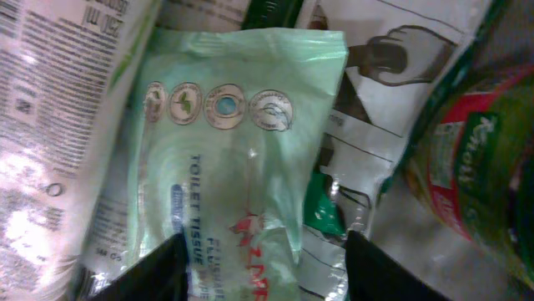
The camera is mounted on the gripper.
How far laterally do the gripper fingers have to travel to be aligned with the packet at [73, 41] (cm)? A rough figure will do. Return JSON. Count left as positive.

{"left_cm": 6}

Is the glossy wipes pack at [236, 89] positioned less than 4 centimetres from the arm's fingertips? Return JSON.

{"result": false}

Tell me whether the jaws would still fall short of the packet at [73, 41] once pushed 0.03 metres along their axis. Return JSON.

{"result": false}

